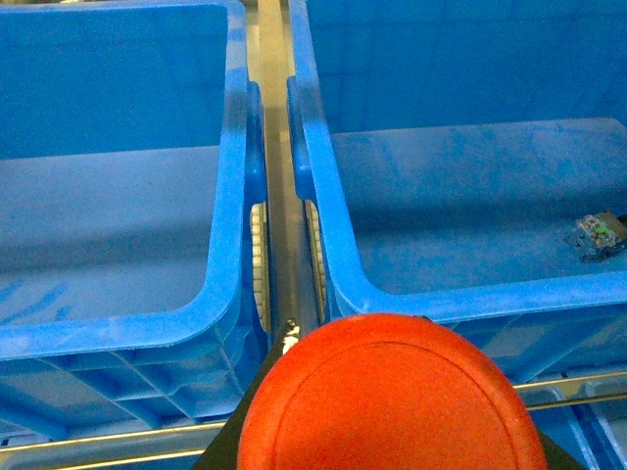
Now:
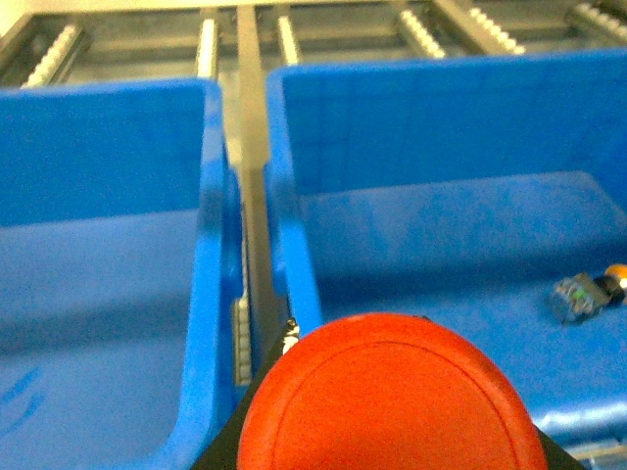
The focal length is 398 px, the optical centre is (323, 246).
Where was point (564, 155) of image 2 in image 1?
[593, 98]
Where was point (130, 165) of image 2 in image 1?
[152, 93]
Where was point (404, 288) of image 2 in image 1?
[422, 223]
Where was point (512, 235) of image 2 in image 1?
[535, 177]
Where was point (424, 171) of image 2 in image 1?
[447, 111]
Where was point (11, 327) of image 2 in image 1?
[38, 247]
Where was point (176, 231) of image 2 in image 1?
[196, 164]
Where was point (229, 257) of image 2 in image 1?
[253, 158]
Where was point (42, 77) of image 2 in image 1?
hidden
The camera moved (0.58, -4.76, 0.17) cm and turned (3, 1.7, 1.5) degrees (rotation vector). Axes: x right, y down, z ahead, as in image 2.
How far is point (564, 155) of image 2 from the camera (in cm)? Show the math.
Same point in image 1: (593, 98)
Lens distortion: small
With the camera's turn undone = (593, 98) rotated by (-3, -1.7, -1.5) degrees = (568, 117)
Parallax in y = 117 - 155 = -38 px
Pixels from centre = 117 - 246 = -129 px
Depth = (focal length × move down - pixels from centre × move ahead) / parallax = (398 × (-4.76) - (-129) × 0.17) / (-38) = (-1894.48 - (-21.93)) / (-38) = -1872.55 / (-38) = 49.3 cm
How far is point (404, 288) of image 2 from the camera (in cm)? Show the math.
Same point in image 1: (422, 223)
Lens distortion: small
With the camera's turn undone = (422, 223) rotated by (-3, -1.7, -1.5) degrees = (409, 242)
Parallax in y = 242 - 288 = -46 px
Pixels from centre = 242 - 246 = -4 px
Depth = (focal length × move down - pixels from centre × move ahead) / parallax = (398 × (-4.76) - (-4) × 0.17) / (-46) = (-1894.48 - (-0.68)) / (-46) = -1893.8 / (-46) = 41.2 cm
